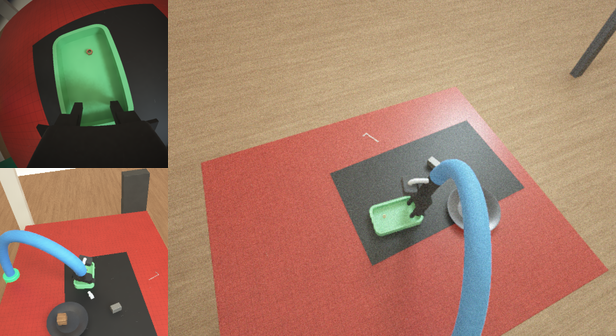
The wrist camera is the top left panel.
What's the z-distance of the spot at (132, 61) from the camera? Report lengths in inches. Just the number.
5.2
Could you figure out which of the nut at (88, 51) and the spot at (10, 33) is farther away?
spot at (10, 33)
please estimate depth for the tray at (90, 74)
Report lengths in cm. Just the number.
14.4
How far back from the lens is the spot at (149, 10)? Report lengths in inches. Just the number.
5.1
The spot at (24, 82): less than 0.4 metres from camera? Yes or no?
Yes
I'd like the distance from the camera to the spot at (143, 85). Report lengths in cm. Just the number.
12.2
